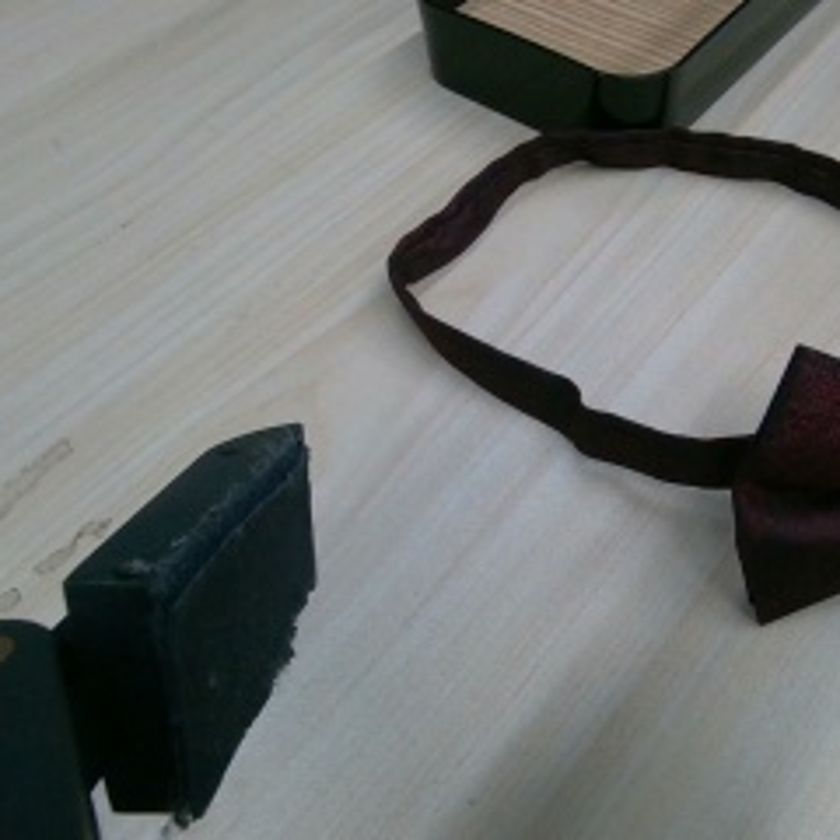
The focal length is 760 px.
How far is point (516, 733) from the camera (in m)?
0.15
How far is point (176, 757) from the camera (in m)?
0.07
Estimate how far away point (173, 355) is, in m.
0.20
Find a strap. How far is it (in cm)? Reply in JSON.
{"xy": [680, 460], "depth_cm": 16.8}
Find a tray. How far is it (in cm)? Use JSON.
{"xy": [568, 61], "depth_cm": 22.1}
